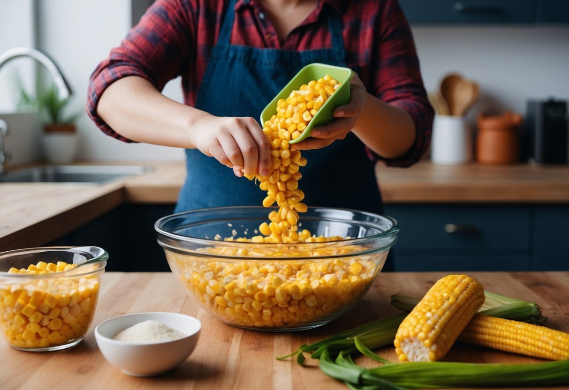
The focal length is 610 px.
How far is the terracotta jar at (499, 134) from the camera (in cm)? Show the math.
Opposite edges: (506, 111), (506, 164)
True size parallel to the image plane ~ 24.8 cm
Size in pixels = 164 - 111 = 53 px
Depth = focal length * true size / size in pixels = 610 * 24.8 / 53 = 285.4 cm
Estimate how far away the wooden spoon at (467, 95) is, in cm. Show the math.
Opposite edges: (463, 78), (463, 115)
True size parallel to the image plane ~ 17.7 cm
Size in pixels = 115 - 78 = 37 px
Depth = focal length * true size / size in pixels = 610 * 17.7 / 37 = 291.8 cm
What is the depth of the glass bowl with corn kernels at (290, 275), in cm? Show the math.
Opposite edges: (154, 228), (398, 232)
True size parallel to the image plane ~ 38.2 cm
Size in pixels = sqrt((398 - 154)**2 + (232 - 228)**2) = 244 px
Depth = focal length * true size / size in pixels = 610 * 38.2 / 244 = 95.5 cm
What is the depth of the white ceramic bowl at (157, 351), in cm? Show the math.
Opposite edges: (94, 334), (201, 328)
True size parallel to the image plane ~ 13.9 cm
Size in pixels = sqrt((201 - 94)**2 + (334 - 328)**2) = 107 px
Depth = focal length * true size / size in pixels = 610 * 13.9 / 107 = 79.2 cm
